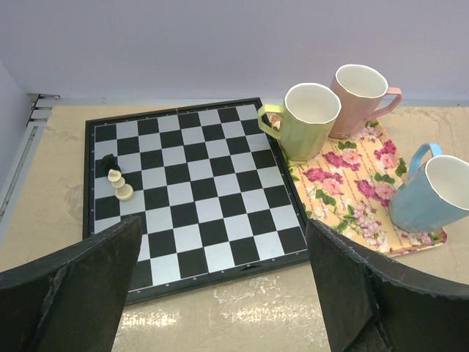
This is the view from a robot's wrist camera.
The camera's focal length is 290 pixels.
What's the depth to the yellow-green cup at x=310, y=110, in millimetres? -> 447 mm
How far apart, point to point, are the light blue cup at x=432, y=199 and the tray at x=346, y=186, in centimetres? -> 14 cm
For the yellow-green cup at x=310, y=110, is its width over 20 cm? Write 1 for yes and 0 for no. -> 0
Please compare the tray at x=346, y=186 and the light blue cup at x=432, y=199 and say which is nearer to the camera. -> the light blue cup
